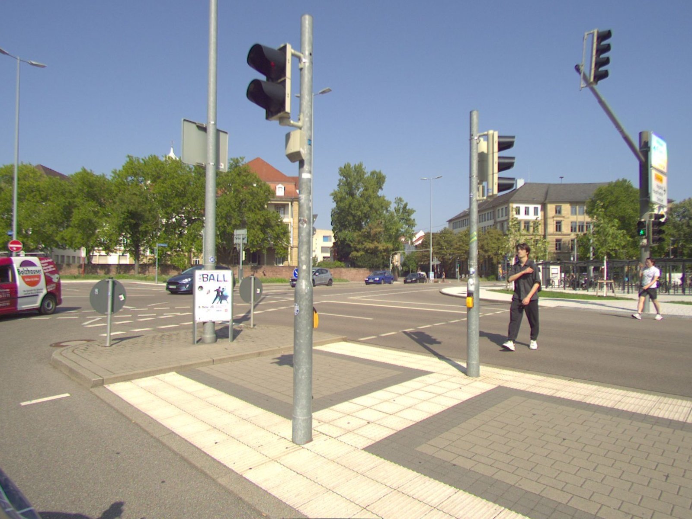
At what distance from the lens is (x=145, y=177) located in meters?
67.1

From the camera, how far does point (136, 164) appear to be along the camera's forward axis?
6526cm

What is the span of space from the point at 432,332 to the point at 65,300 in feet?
38.5

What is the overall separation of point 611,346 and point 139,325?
413 inches

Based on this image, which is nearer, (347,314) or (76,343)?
(76,343)

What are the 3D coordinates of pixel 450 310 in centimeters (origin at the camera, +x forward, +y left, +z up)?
(1429, -341, -164)

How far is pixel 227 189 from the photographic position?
6649cm

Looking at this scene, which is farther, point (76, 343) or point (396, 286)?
point (396, 286)

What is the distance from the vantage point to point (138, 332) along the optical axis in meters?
9.42

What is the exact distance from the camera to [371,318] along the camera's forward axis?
12.3 meters

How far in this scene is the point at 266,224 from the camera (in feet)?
228

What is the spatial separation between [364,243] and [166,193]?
1361 inches

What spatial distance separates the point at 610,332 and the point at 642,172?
8.62 metres

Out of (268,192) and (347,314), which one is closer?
(347,314)

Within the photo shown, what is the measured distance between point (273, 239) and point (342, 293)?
46466 millimetres

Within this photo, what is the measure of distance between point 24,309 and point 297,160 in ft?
40.8

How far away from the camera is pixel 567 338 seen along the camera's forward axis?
889 cm

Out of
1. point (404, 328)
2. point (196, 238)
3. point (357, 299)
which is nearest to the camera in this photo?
point (404, 328)

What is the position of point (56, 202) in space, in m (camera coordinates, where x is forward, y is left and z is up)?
(63.19, 43.42, 8.24)

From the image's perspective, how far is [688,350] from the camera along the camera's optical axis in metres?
7.66

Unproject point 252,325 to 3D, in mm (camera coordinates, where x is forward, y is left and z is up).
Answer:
(10869, 2364, -1636)

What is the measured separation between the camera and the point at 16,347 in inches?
308

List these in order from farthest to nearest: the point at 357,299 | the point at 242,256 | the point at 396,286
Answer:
the point at 242,256 → the point at 396,286 → the point at 357,299
